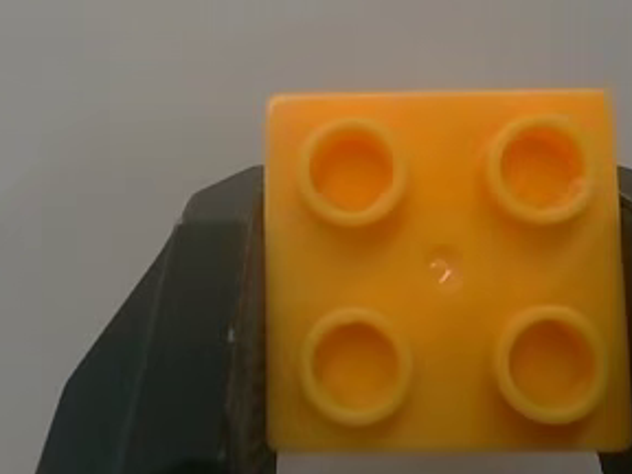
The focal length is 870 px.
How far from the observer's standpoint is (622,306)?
0.079m

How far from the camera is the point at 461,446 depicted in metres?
0.079

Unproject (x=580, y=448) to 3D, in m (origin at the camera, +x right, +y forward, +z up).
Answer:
(0.023, 0.078, -0.018)

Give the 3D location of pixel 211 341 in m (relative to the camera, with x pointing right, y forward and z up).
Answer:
(-0.008, 0.067, -0.008)

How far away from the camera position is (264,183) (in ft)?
0.282

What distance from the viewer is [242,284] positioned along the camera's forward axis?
7.2cm

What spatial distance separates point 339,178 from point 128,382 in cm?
2.8

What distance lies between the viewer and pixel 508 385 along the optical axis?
7.6 centimetres

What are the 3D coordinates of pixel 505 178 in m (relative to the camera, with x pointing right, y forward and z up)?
(0.018, 0.081, 0.006)

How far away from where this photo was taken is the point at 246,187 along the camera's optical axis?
8.6cm

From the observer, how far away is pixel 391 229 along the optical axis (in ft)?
0.265

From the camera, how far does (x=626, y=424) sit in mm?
78

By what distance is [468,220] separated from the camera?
8.0 cm
